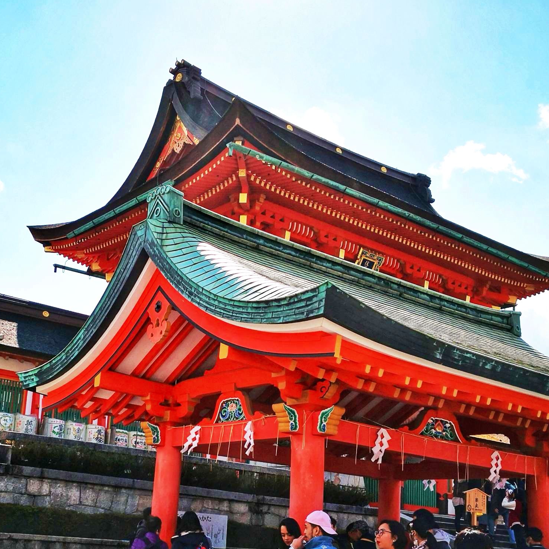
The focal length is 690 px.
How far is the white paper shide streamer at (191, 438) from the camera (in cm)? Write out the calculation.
Opposite edges: (199, 425), (185, 453)
Actual size ≈ 40.8 cm
Size in the image = √((199 - 185)² + (453 - 425)²) = 31 px
Depth = focal length × actual size / size in the image = 690 × 40.8 / 31 = 908.1 cm
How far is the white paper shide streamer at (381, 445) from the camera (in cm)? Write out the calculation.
Opposite edges: (386, 428), (374, 462)
Actual size ≈ 39.2 cm
Size in the image = √((386 - 374)² + (462 - 428)²) = 36 px
Depth = focal length × actual size / size in the image = 690 × 39.2 / 36 = 751.3 cm
